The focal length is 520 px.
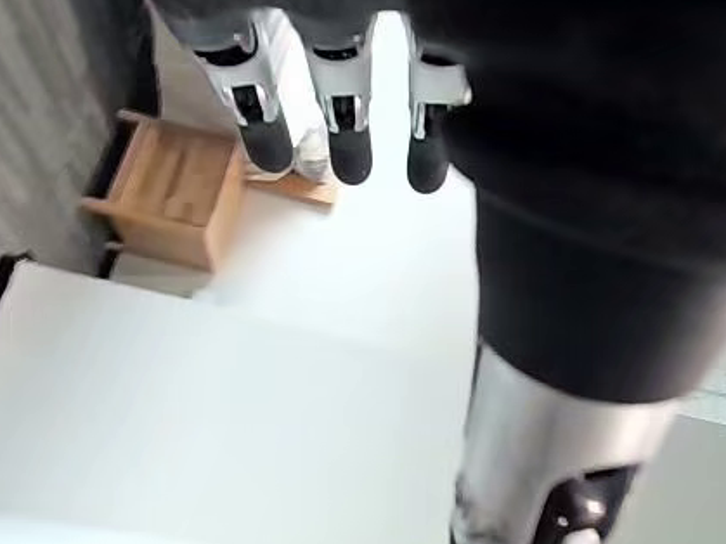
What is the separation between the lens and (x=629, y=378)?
6.9cm

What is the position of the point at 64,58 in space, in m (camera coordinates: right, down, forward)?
(-0.764, -0.549, 1.448)

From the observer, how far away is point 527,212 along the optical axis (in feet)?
0.20

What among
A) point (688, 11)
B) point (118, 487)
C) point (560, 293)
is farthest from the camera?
point (118, 487)

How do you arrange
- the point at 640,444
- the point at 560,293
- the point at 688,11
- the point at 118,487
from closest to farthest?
the point at 688,11 → the point at 560,293 → the point at 640,444 → the point at 118,487

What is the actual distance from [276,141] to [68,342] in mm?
1498

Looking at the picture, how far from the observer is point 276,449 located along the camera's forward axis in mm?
1388

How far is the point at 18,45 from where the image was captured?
1.27 metres

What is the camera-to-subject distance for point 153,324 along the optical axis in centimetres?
148.4

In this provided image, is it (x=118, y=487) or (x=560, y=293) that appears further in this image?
(x=118, y=487)

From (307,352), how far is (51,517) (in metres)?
0.72

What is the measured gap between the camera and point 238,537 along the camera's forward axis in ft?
4.27

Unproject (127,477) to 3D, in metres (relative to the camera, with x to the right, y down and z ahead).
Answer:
(-0.588, 0.515, 1.335)

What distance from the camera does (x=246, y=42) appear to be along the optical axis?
3.88 inches

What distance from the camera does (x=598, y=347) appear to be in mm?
68

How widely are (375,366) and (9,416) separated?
0.94 m

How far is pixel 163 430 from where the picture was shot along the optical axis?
138.3 cm

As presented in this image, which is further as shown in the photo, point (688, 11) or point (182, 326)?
point (182, 326)

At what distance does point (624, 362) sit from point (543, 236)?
2.1 cm

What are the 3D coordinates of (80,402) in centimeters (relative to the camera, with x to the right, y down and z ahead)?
(-72.6, 33.9, 139.6)

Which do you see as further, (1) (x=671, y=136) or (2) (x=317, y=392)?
(2) (x=317, y=392)

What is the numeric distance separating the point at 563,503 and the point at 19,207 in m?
1.60
